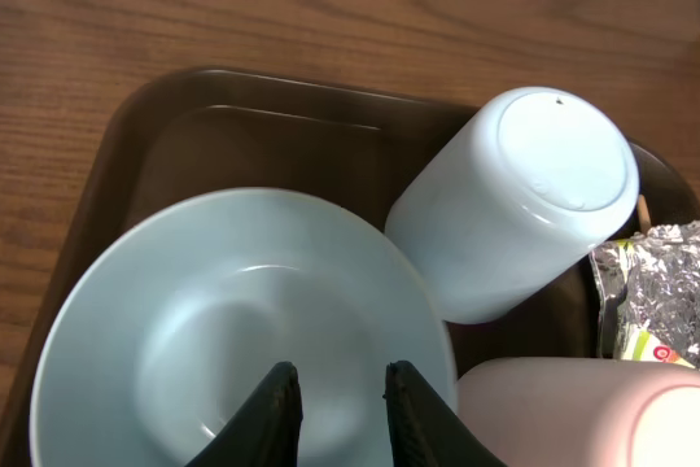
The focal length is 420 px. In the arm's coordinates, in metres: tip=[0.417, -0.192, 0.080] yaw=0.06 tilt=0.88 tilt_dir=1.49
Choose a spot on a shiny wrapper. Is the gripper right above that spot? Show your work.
Shiny wrapper: pixel (676, 273)
Where the gripper would land: (307, 398)
Error right in the picture ≈ 0.162 m
Error up in the picture ≈ 0.054 m
Picture right, in the arm's axes = (cos(yaw), sin(yaw)) = (cos(0.06), sin(0.06)) = (0.998, 0.060)
Picture up, in the arm's axes = (-sin(yaw), cos(yaw)) = (-0.060, 0.998)
Move = error right × picture right + error up × picture up = 0.162 × (0.998, 0.060) + 0.054 × (-0.060, 0.998) = (0.158, 0.064) m
Goal = tip + move = (0.417, -0.192) + (0.158, 0.064) = (0.575, -0.128) m
Length of the move = √(0.158² + 0.064²) = 0.170 m
Lined up (within 0.02 m)? 0.170 ≥ 0.02, so no
